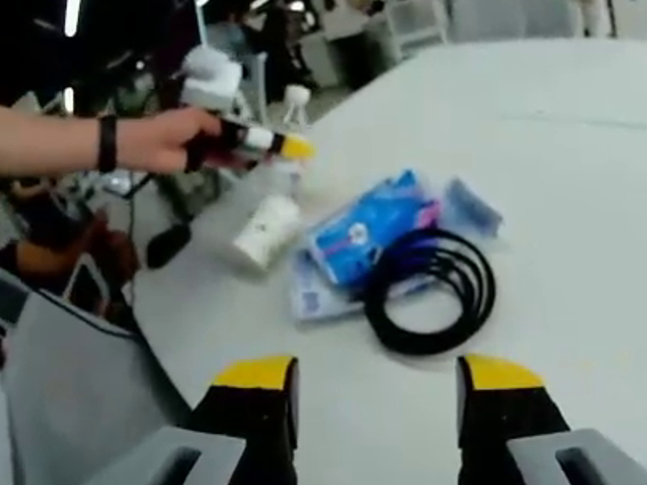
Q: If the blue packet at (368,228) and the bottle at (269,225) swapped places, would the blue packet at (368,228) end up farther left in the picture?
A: Yes
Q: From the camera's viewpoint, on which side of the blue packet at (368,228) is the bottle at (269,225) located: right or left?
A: Left
